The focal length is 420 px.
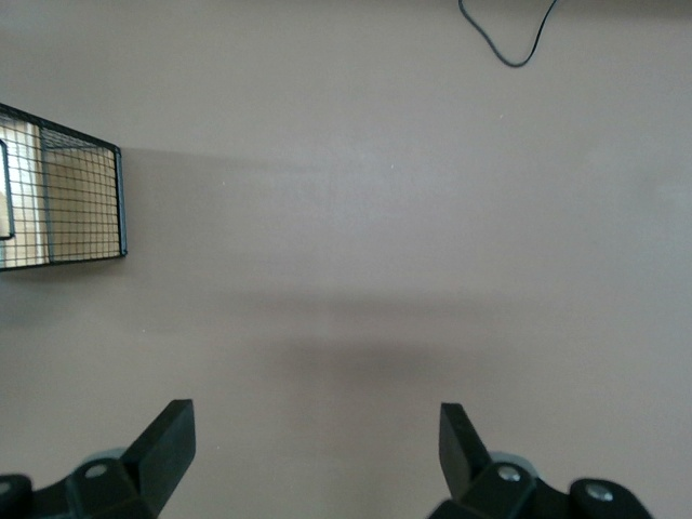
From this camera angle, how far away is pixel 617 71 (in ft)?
1.85

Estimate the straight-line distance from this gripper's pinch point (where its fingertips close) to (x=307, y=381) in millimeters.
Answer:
462

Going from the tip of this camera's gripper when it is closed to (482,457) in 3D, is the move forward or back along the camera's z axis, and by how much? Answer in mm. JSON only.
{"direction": "back", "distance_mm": 49}

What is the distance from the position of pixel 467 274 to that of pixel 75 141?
0.56 meters

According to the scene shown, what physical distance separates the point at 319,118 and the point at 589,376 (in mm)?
533

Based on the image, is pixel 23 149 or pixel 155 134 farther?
pixel 155 134

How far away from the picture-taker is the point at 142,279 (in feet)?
1.97

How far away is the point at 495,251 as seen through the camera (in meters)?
0.59

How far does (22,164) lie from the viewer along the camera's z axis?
42.4 centimetres

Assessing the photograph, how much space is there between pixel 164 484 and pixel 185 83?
57.4 centimetres

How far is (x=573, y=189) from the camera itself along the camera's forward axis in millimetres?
578

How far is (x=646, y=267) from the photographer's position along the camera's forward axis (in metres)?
0.58

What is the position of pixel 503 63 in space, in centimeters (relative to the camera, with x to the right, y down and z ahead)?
(21.0, -26.9, 56.5)

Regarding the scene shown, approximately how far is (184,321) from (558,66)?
0.63 metres

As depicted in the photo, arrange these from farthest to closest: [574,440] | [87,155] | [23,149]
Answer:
[574,440] > [87,155] > [23,149]

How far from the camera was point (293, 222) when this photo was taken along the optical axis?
1.934 feet

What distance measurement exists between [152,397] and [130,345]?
3.31 inches

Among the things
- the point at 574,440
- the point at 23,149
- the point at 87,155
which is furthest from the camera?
the point at 574,440

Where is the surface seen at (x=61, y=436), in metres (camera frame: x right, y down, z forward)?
(-0.433, 0.264, 0.623)

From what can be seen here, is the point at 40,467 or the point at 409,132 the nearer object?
the point at 409,132

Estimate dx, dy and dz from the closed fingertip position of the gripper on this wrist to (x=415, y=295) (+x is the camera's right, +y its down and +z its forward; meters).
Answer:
(0.106, -0.011, 0.431)

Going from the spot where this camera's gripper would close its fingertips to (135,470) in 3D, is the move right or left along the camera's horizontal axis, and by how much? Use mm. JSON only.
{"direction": "left", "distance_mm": 47}

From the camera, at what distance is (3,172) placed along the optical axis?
402mm

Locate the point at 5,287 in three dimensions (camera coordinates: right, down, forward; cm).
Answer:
(-50.1, 3.8, 60.6)

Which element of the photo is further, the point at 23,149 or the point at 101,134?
the point at 101,134

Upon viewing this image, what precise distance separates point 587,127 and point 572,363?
1.095 ft

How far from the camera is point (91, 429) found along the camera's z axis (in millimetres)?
622
